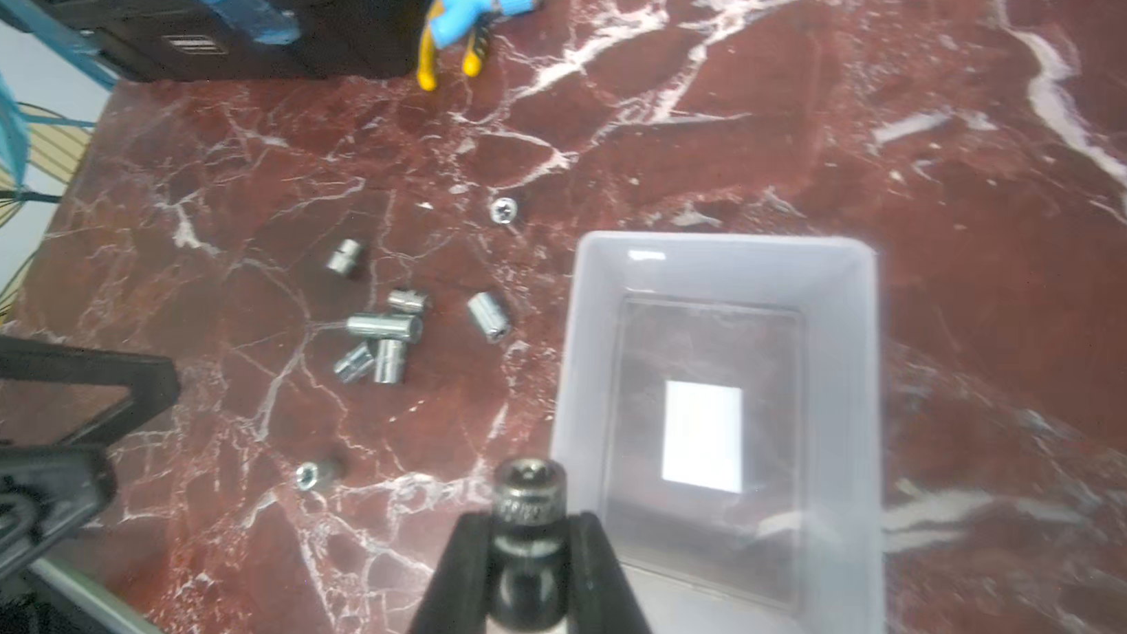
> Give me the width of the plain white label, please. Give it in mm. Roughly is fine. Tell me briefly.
Around 37 millimeters across.
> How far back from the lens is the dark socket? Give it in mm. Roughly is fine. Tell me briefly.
It's roughly 85 millimeters from the lens.
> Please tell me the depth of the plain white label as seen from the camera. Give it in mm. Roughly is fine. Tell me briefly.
232 millimeters, roughly.
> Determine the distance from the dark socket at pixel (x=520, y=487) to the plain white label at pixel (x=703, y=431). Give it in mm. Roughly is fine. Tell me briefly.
It comes to 176 millimeters.
